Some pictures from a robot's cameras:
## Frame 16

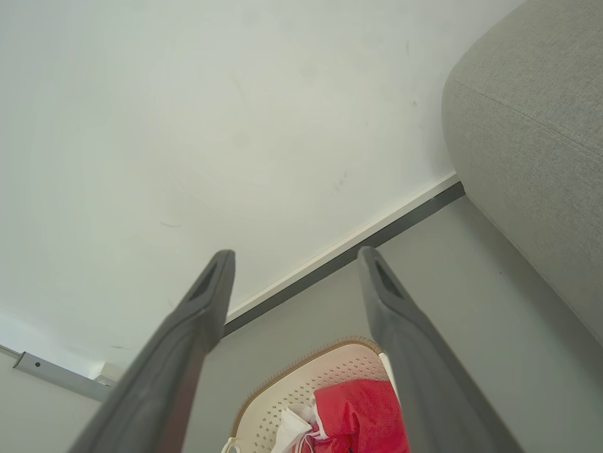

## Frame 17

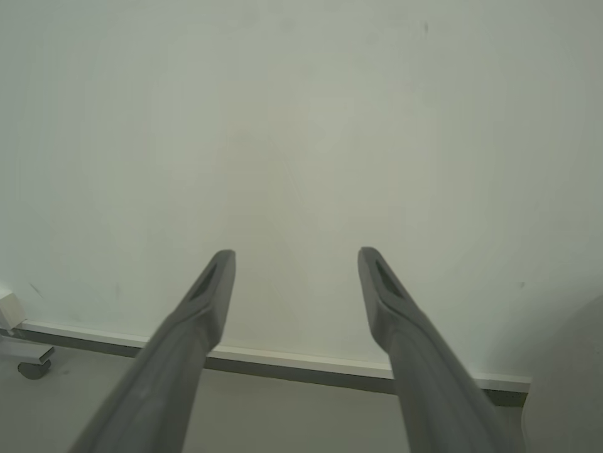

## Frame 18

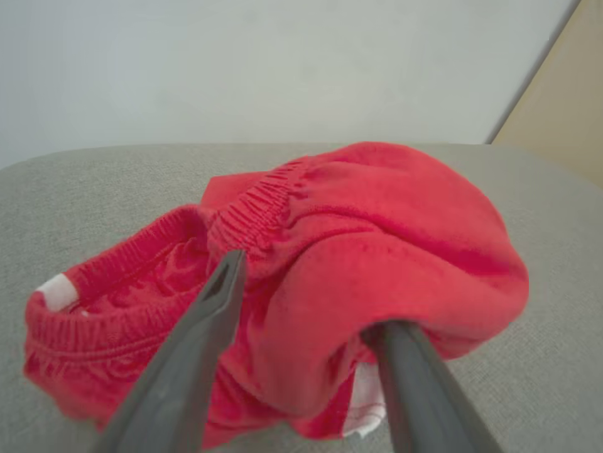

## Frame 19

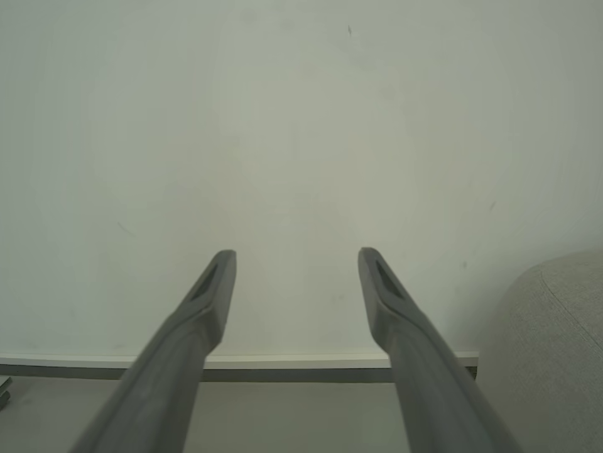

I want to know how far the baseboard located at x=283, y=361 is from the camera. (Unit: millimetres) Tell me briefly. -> Close to 555mm.
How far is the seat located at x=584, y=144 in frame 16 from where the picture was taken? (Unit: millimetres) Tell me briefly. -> About 226mm.
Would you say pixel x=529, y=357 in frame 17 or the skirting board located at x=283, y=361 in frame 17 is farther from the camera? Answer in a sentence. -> The skirting board located at x=283, y=361 in frame 17 lies farther out.
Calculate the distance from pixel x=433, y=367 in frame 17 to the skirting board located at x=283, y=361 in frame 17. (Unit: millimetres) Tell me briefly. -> ~554mm
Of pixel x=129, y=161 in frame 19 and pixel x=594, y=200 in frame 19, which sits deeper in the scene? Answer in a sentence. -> Pixel x=129, y=161 in frame 19 is farther.
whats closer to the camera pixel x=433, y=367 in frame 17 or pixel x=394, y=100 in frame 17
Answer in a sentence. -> It's pixel x=433, y=367 in frame 17.
